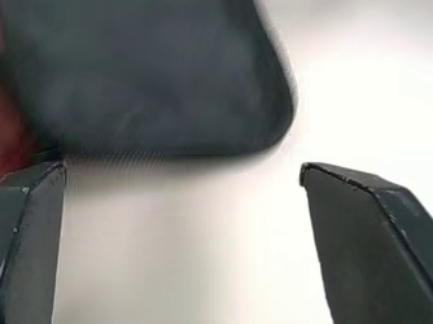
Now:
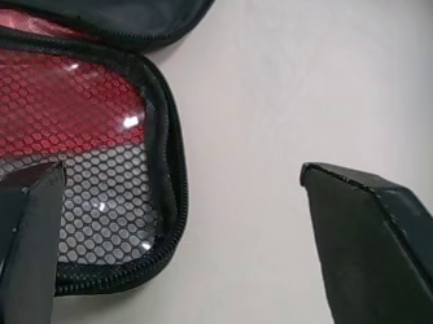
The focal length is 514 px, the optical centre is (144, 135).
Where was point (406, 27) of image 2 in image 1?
out of view
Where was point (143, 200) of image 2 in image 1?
hidden
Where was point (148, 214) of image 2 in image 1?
hidden
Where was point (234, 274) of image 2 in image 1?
hidden
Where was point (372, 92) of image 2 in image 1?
out of view
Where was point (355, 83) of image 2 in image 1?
out of view
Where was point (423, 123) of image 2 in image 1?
out of view
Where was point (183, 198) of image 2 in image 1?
hidden
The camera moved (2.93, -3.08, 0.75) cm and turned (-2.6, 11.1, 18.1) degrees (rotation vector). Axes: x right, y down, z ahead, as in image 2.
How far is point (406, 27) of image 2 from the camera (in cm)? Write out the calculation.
Match in image 1: out of view, so can't triangulate
Depth ≈ 26.8 cm
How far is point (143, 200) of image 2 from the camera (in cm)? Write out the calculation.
Match in image 1: hidden, so can't triangulate
Depth ≈ 17.8 cm
